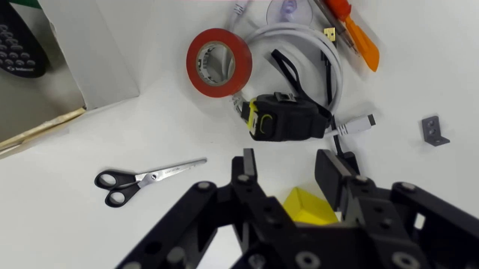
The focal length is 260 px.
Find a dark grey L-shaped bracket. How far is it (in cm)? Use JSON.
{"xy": [433, 130], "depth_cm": 28.1}
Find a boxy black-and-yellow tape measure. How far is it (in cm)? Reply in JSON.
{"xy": [287, 118], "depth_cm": 21.6}
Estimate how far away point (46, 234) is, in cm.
36.4
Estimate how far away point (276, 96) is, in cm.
25.2
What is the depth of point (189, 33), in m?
0.27
